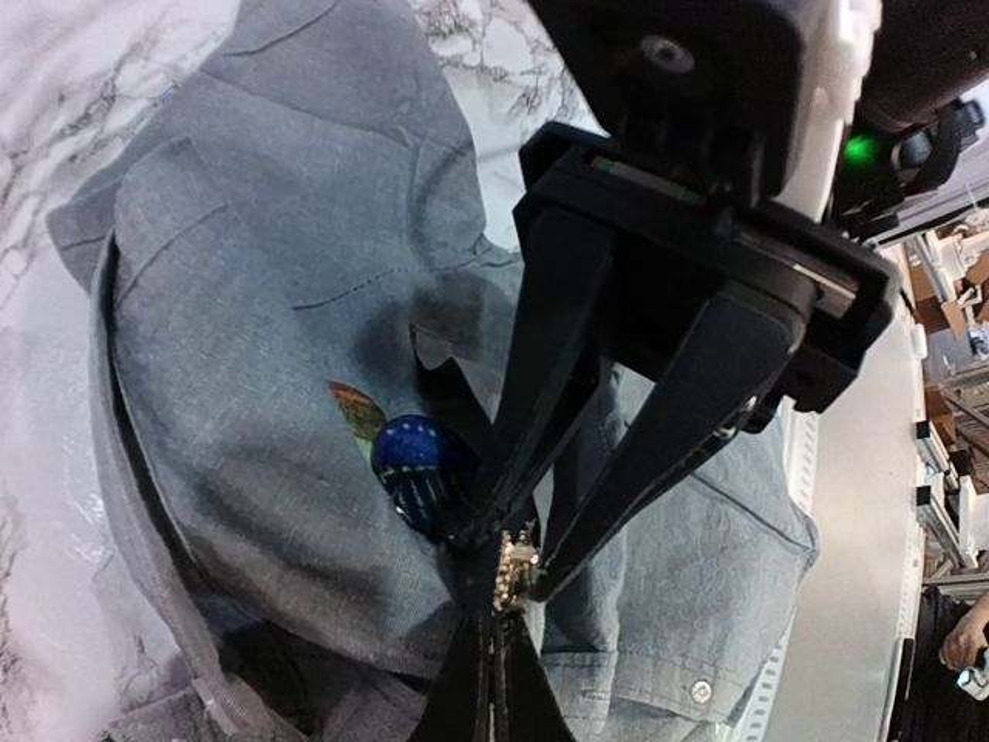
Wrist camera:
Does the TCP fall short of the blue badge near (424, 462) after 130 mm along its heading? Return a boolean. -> False
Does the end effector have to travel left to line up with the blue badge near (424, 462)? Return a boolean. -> True
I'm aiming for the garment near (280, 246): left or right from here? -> Left.
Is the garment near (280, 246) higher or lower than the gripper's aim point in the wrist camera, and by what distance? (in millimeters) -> Up: 47 mm.
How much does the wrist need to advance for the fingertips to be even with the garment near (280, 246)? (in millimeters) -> About 131 mm.
